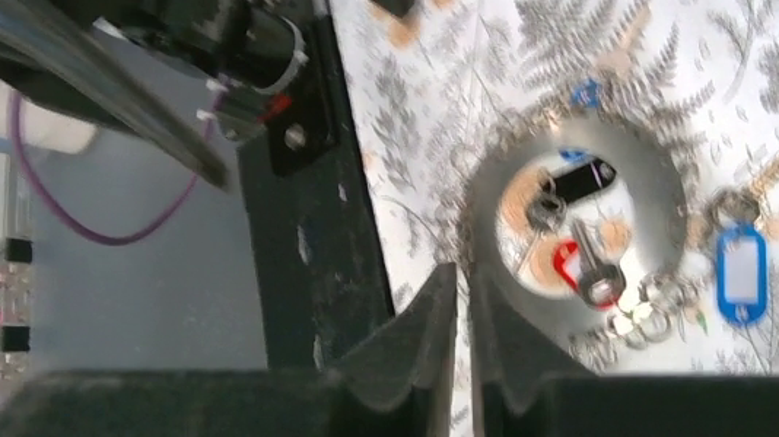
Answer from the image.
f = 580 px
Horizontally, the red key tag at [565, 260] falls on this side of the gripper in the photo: right
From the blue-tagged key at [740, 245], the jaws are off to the left as seen in the photo.
